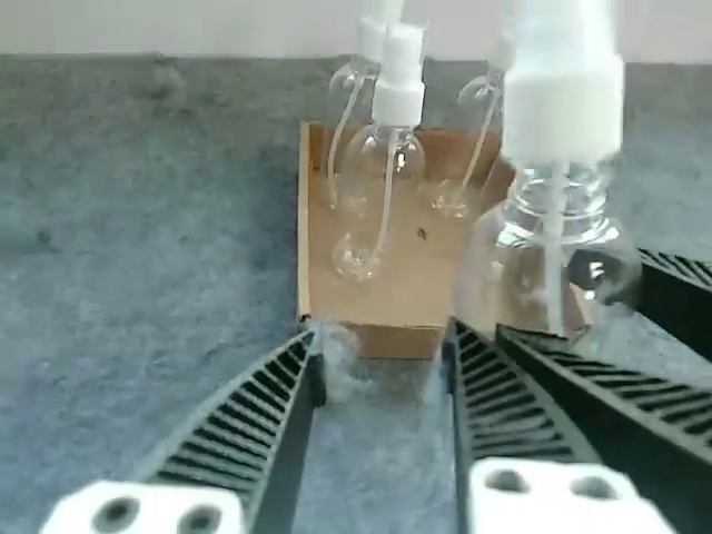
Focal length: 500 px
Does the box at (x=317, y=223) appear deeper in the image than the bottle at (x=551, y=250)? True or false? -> true
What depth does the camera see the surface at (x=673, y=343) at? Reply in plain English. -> Approximately 30.3 cm.
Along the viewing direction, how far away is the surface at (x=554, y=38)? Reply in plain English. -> 9.9 cm or so.
